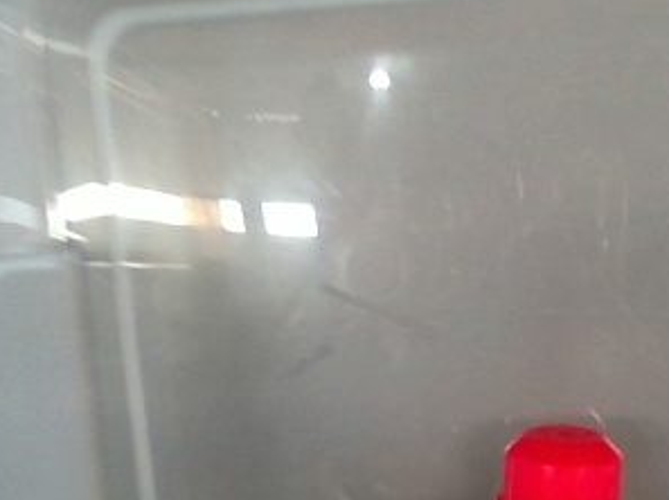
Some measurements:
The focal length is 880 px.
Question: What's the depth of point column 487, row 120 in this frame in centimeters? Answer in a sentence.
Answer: I'd say 21.4 cm.

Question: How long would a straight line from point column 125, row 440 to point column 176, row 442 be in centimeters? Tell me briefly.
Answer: Somewhere around 1.4 cm.

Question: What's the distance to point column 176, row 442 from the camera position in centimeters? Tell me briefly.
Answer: Approximately 23.3 cm.

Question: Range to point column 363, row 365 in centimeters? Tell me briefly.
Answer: Depth: 22.1 cm.

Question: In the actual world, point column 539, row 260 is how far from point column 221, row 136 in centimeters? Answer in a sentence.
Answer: My estimate is 8.4 cm.

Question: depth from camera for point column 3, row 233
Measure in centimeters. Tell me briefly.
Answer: Around 24.3 cm.

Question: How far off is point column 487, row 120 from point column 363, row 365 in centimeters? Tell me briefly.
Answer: Approximately 6.8 cm.

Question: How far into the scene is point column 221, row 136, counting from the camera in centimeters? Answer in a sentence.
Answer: I'd estimate 22.8 cm.

